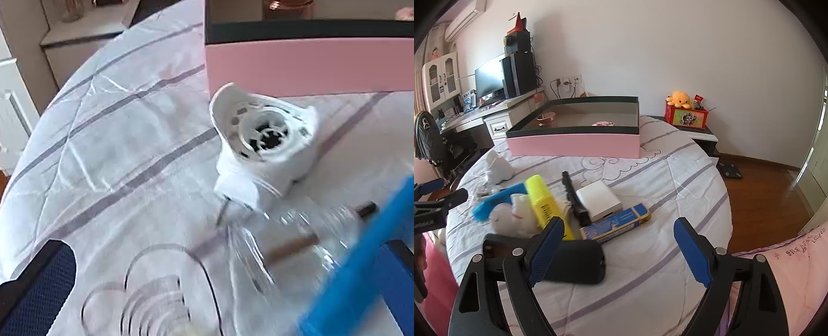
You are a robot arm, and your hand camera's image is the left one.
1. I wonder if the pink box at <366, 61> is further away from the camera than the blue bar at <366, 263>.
yes
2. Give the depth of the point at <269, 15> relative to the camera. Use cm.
27.4 centimetres
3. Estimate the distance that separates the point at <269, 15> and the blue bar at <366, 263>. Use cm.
21.3 centimetres
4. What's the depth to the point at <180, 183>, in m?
0.205 metres
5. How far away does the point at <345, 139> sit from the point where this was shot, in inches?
8.6 inches
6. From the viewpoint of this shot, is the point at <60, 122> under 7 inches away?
no
